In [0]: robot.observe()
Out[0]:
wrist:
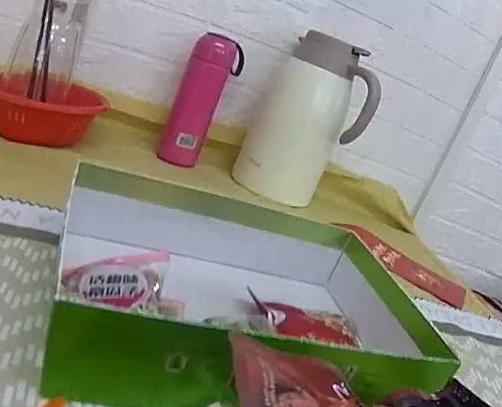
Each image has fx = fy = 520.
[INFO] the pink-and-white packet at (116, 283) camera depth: 0.323 metres
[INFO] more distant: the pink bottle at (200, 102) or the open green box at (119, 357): the pink bottle
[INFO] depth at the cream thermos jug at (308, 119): 0.745 metres
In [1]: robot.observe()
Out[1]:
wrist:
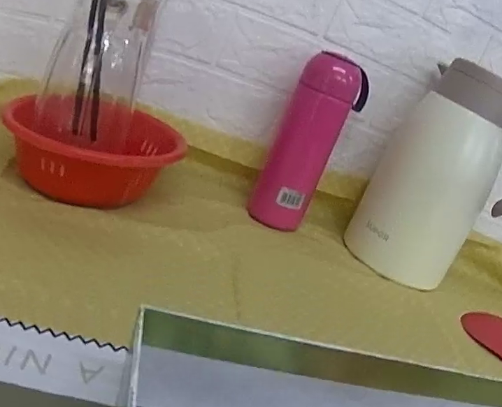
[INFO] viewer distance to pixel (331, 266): 0.542 metres
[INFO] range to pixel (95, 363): 0.290 metres
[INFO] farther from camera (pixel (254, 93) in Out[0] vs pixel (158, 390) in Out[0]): pixel (254, 93) in Out[0]
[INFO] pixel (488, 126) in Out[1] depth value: 0.511 metres
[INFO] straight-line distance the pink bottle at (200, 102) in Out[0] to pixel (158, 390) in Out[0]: 0.529 metres
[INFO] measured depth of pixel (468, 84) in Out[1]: 0.514 metres
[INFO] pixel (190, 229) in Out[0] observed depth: 0.477 metres
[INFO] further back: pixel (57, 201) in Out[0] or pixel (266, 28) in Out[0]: pixel (266, 28) in Out[0]
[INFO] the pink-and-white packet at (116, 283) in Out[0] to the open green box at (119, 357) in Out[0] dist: 0.067 metres
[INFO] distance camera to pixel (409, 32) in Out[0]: 0.839 metres
